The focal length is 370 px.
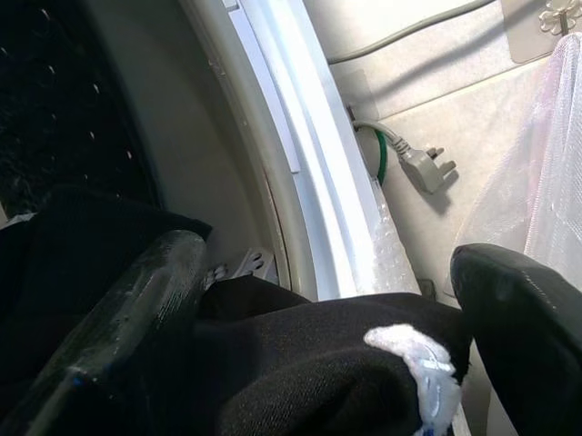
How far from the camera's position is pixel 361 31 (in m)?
0.372

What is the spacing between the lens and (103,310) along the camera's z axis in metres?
0.063

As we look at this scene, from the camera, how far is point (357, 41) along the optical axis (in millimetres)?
375

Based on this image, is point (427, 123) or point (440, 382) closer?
point (440, 382)

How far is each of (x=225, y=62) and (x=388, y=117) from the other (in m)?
0.278

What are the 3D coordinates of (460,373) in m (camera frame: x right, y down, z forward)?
(0.036, 0.035, 0.081)

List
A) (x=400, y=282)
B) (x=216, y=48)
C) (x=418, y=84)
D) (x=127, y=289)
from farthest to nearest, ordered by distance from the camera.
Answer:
1. (x=418, y=84)
2. (x=400, y=282)
3. (x=216, y=48)
4. (x=127, y=289)

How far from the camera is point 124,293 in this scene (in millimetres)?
67

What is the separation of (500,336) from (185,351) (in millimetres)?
67

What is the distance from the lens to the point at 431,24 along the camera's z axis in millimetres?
353

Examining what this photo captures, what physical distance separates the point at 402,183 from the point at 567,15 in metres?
0.207

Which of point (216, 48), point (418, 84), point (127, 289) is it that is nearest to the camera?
point (127, 289)

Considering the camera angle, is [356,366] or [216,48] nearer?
[356,366]

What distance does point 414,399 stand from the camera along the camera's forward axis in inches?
2.68

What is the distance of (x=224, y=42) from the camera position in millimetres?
158

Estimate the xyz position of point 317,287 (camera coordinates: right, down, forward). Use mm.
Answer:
(13, 42, 214)

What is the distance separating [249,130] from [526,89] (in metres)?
0.308

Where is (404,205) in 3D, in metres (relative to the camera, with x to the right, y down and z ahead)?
(0.131, -0.011, 0.443)

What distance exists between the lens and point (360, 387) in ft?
0.224

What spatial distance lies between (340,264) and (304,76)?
109 millimetres

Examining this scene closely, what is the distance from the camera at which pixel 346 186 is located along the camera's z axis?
21.2cm

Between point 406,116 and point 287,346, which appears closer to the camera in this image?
point 287,346

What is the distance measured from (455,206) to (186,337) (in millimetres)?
398
